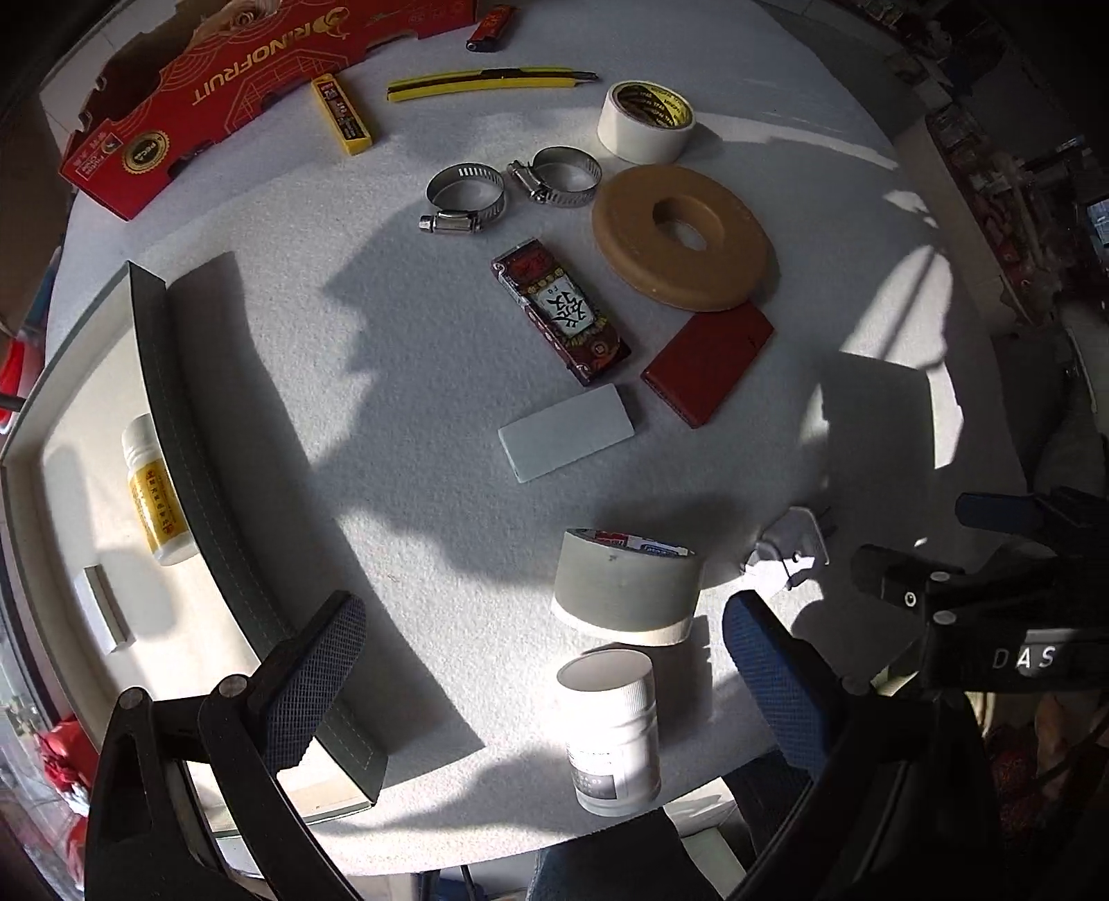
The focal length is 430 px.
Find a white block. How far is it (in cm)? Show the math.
Position in the image: (587, 423)
Endpoints: (508, 457), (623, 407)
Size in pixels = √((623 - 508)² + (457 - 407)²) = 125 px
Physical size ≈ 5.4 cm
Distance from the camera = focal length · physical size / size in pixels = 430 · 5.4 / 125 = 18.6 cm
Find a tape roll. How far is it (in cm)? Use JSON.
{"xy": [656, 114], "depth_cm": 17.2}
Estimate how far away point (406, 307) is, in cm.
16.7
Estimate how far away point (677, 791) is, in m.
0.185
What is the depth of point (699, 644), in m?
0.189
